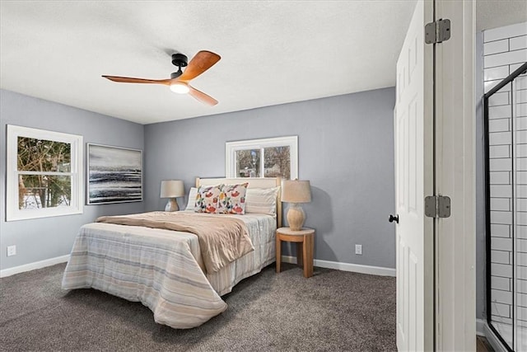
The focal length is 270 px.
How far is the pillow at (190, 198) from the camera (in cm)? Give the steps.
Edges: (194, 187), (189, 210)
Actual size ≈ 37.4 cm
Size in pixels = sqrt((194 - 189)^2 + (210 - 187)^2) = 24 px
Distance = focal length * actual size / size in pixels = 270 * 37.4 / 24 = 420.8 cm
